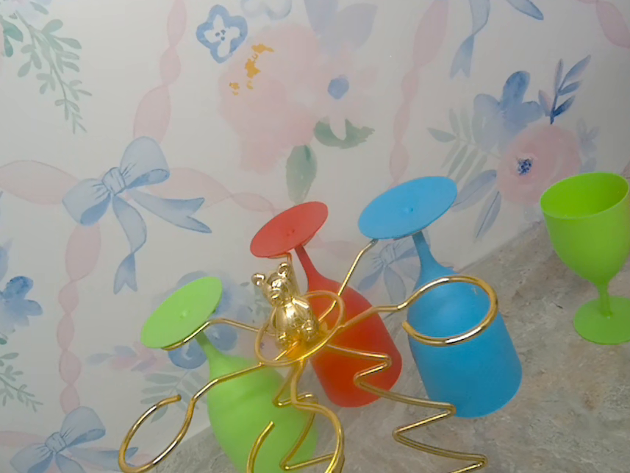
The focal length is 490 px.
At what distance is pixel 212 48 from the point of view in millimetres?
628

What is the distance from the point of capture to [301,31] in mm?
649

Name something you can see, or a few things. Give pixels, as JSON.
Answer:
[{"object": "gold wire wine glass rack", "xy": [296, 383]}]

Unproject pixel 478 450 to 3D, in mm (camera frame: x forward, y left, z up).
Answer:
(538, -174, -215)

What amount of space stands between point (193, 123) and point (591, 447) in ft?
1.85

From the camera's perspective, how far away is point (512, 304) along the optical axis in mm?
687

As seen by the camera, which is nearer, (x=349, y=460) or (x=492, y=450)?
(x=492, y=450)

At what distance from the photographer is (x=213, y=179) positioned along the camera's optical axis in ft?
2.23

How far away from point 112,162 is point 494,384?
0.52m

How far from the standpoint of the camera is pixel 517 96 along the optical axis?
0.75m

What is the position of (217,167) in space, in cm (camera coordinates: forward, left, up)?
(67.5, 13.6, 8.8)

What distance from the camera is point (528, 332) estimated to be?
0.64m

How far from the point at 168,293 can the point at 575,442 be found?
1.731ft

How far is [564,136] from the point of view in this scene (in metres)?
0.79

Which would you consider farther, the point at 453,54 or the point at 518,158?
the point at 518,158

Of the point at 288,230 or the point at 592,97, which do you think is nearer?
the point at 288,230

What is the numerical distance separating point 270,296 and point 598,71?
70.7 cm

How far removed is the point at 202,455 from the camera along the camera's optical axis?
72.1 cm
